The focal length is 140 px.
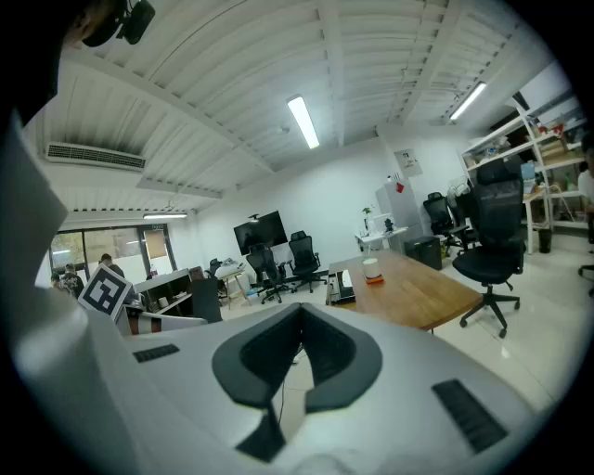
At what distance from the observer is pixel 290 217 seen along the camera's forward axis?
2.968m

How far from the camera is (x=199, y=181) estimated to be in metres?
2.598

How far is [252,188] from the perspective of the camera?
125.56 inches

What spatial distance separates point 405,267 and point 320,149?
9.337 feet

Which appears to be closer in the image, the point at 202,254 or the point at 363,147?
the point at 363,147

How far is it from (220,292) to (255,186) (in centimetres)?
273.2

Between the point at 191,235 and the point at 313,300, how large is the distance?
4.066 m

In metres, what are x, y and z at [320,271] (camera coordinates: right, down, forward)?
(0.450, 0.757, 2.881)

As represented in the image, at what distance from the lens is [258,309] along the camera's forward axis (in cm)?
214.4

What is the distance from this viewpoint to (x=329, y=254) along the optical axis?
2.807m

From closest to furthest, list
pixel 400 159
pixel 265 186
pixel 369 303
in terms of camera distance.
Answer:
pixel 369 303
pixel 400 159
pixel 265 186

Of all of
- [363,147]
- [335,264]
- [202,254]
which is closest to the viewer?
[335,264]

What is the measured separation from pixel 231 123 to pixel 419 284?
2.469 metres

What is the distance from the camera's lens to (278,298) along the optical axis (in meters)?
2.347

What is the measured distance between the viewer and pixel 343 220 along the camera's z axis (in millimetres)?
2673

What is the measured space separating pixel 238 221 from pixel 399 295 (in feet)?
11.623

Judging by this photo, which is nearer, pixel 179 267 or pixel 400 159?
pixel 400 159

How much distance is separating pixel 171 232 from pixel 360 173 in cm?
517.8

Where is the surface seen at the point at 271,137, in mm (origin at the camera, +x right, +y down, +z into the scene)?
(-470, -1654, 2065)

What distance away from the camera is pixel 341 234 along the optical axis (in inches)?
106.85

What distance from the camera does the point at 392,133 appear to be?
2.076 metres

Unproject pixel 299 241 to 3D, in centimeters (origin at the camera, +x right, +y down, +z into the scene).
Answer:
(0.1, 12.2, 276.1)

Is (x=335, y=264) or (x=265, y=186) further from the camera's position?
(x=265, y=186)
